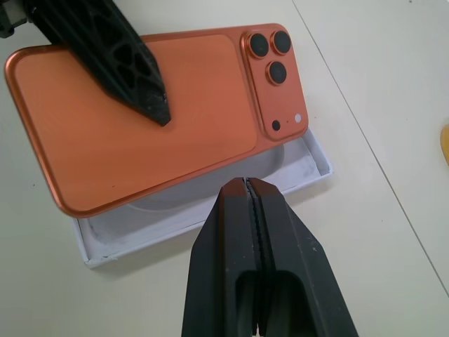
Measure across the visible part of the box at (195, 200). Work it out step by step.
True size: about 19.0 cm
Edge pixels: (79, 245), (322, 152)
Size in the image = sqrt((322 - 79)^2 + (245 - 152)^2) = 260 px
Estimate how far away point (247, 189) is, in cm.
8.6
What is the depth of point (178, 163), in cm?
14.2
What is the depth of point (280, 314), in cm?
6.1
